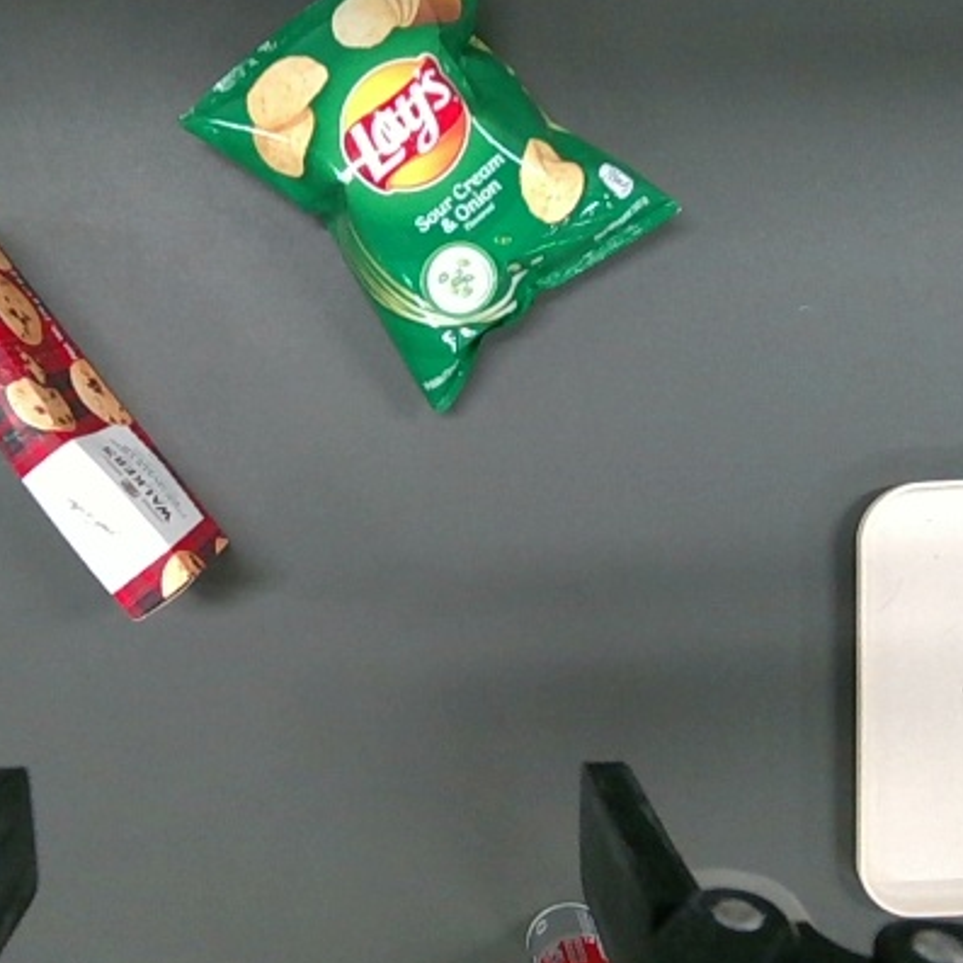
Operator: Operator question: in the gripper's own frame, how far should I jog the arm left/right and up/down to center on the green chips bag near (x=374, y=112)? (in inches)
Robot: Right by 0.7in / up by 6.7in.
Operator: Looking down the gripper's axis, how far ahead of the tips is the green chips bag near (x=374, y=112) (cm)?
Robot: 31.9cm.
